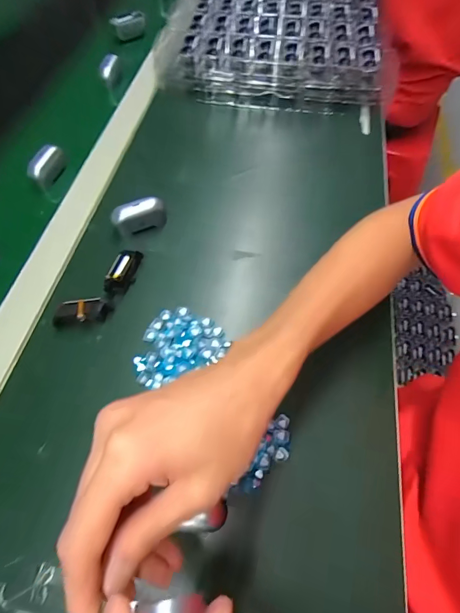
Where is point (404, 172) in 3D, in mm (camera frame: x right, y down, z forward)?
(463, -356, 946)

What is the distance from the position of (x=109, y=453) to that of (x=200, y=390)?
50 mm

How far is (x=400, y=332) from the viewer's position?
97.9 centimetres

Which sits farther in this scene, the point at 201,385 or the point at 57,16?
the point at 57,16

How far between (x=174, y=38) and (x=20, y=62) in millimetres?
959

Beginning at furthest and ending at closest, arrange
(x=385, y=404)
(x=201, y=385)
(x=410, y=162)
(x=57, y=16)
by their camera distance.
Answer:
(x=57, y=16) → (x=410, y=162) → (x=385, y=404) → (x=201, y=385)

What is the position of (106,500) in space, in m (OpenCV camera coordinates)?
(-0.052, 0.082, 0.150)

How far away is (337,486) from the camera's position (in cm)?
33.7

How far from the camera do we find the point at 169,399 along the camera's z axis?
174 millimetres

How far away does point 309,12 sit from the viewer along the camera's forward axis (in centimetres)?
58.1

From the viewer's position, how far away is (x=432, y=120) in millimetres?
882

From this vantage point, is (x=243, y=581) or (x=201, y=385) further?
(x=243, y=581)

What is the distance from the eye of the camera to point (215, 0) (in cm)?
59.0

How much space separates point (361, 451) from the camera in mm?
353

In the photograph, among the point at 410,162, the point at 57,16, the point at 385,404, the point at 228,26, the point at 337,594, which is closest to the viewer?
the point at 337,594

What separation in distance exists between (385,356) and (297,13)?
0.571 metres

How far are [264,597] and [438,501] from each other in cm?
16.0

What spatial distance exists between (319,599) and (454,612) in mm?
100

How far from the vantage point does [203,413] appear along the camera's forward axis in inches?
6.72

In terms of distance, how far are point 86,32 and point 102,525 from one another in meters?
1.480

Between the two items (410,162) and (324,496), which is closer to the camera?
(324,496)

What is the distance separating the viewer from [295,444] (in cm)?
37.0

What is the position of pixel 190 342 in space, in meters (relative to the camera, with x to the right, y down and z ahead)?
(-0.037, 0.034, 0.336)
